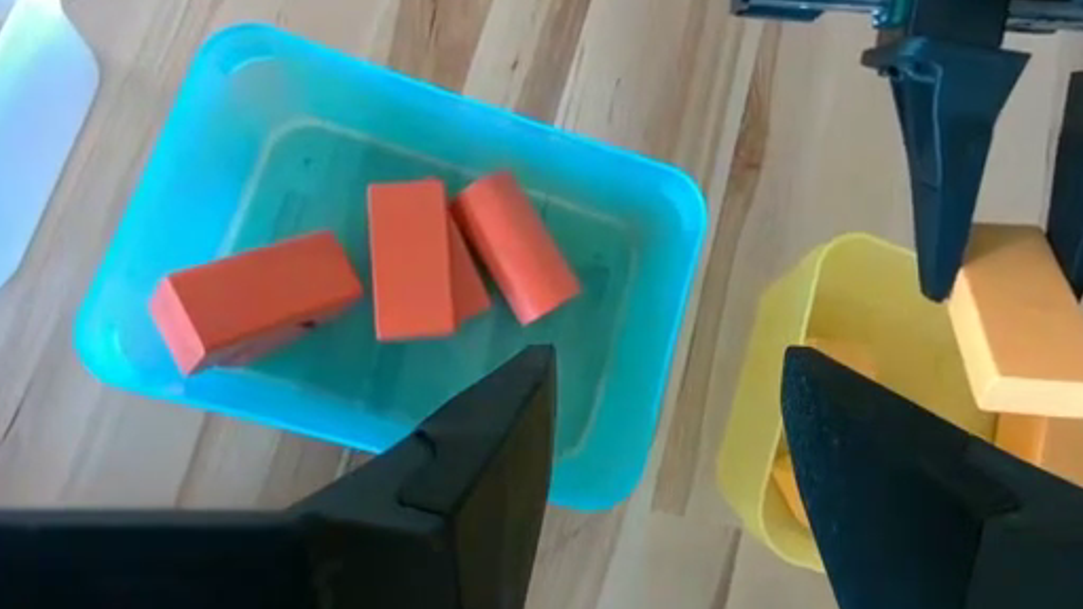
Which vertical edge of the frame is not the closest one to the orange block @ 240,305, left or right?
Right.
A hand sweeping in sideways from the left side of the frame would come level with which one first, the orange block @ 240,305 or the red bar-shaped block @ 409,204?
The orange block.
